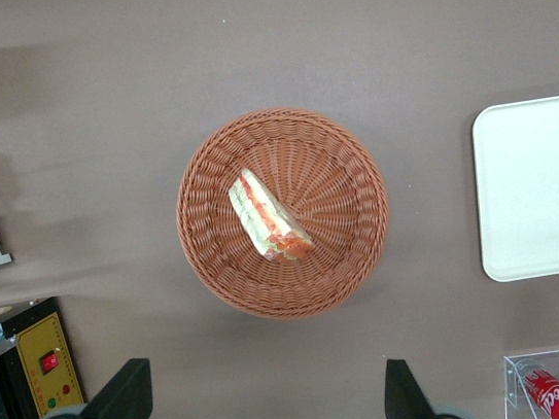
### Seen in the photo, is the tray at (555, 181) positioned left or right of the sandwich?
right

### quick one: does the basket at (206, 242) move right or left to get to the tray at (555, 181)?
right

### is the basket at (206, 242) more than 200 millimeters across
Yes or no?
Yes.

